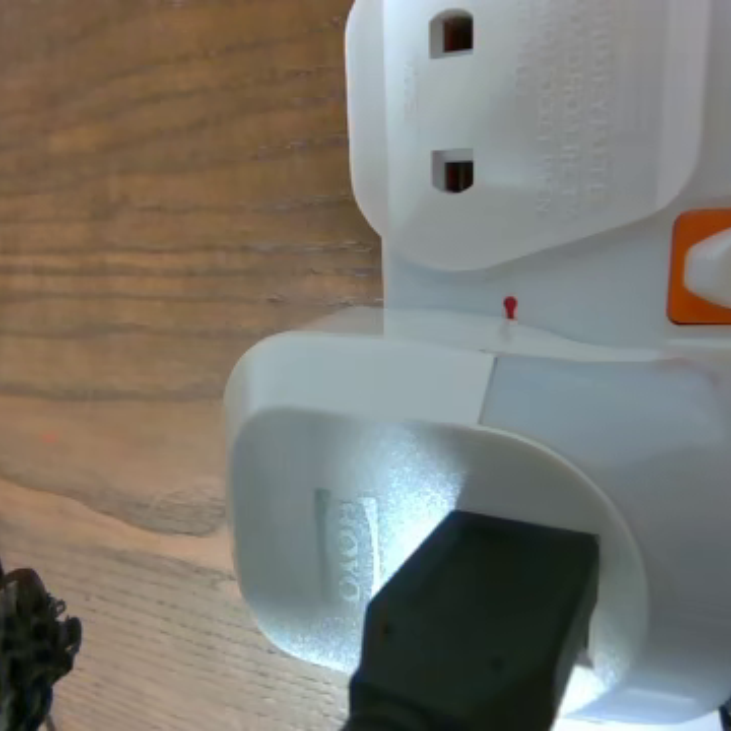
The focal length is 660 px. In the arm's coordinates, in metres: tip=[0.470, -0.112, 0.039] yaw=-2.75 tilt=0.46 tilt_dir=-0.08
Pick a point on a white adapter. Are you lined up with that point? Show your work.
White adapter: pixel (614, 149)
Going straight down, the gripper lands at: (347, 604)
Offset right in the picture: about 0.029 m
Offset up in the picture: about 0.064 m
Picture right, in the arm's axes = (cos(yaw), sin(yaw)) = (cos(-2.75), sin(-2.75)) = (-0.924, -0.382)
Picture up, in the arm's axes = (-sin(yaw), cos(yaw)) = (0.382, -0.924)
Move = offset right * picture right + offset up * picture up = 0.029 * (-0.924, -0.382) + 0.064 * (0.382, -0.924) = (-0.002, -0.070) m
New position = tip + move = (0.470, -0.112) + (-0.002, -0.070) = (0.468, -0.182) m
Distance to move = sqrt((-0.002)^2 + (-0.070)^2) = 0.070 m
Lined up (within 0.02 m)? 0.070 >= 0.02, so no
